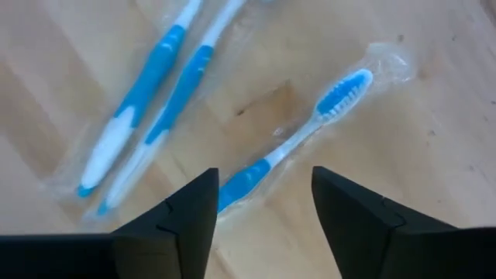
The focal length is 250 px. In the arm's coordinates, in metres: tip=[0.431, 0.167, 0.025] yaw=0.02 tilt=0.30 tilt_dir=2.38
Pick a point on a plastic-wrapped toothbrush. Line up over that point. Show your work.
Plastic-wrapped toothbrush: pixel (386, 62)
Where the gripper would land: (277, 164)
Error right in the picture ≈ 0.050 m
Error up in the picture ≈ 0.052 m
Picture right, in the arm's axes = (cos(yaw), sin(yaw)) = (cos(0.02), sin(0.02)) = (1.000, 0.020)
Picture up, in the arm's axes = (-sin(yaw), cos(yaw)) = (-0.020, 1.000)
Move = error right × picture right + error up × picture up = 0.050 × (1.000, 0.020) + 0.052 × (-0.020, 1.000) = (0.049, 0.053) m
Goal = tip + move = (0.431, 0.167) + (0.049, 0.053) = (0.480, 0.220) m
Length of the move = √(0.049² + 0.053²) = 0.072 m
Lined up already (within 0.02 m)? 0.072 ≥ 0.02, so no
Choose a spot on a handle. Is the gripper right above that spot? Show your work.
Handle: pixel (245, 180)
Where the gripper would land: (277, 164)
Error right in the picture ≈ -0.017 m
Error up in the picture ≈ -0.009 m
Picture right, in the arm's axes = (cos(yaw), sin(yaw)) = (cos(0.02), sin(0.02)) = (1.000, 0.020)
Picture up, in the arm's axes = (-sin(yaw), cos(yaw)) = (-0.020, 1.000)
Move = error right × picture right + error up × picture up = -0.017 × (1.000, 0.020) + (-0.009) × (-0.020, 1.000) = (-0.017, -0.009) m
Goal = tip + move = (0.431, 0.167) + (-0.017, -0.009) = (0.414, 0.158) m
Length of the move = √((-0.017)² + (-0.009)²) = 0.019 m
Lined up (within 0.02 m)? 0.019 < 0.02, so yes
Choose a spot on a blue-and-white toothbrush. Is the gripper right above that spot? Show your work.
Blue-and-white toothbrush: pixel (140, 160)
Where the gripper would land: (277, 164)
Error right in the picture ≈ -0.077 m
Error up in the picture ≈ 0.001 m
Picture right, in the arm's axes = (cos(yaw), sin(yaw)) = (cos(0.02), sin(0.02)) = (1.000, 0.020)
Picture up, in the arm's axes = (-sin(yaw), cos(yaw)) = (-0.020, 1.000)
Move = error right × picture right + error up × picture up = -0.077 × (1.000, 0.020) + 0.001 × (-0.020, 1.000) = (-0.077, -0.001) m
Goal = tip + move = (0.431, 0.167) + (-0.077, -0.001) = (0.354, 0.166) m
Length of the move = √((-0.077)² + (-0.001)²) = 0.077 m
Lined up (within 0.02 m)? 0.077 ≥ 0.02, so no
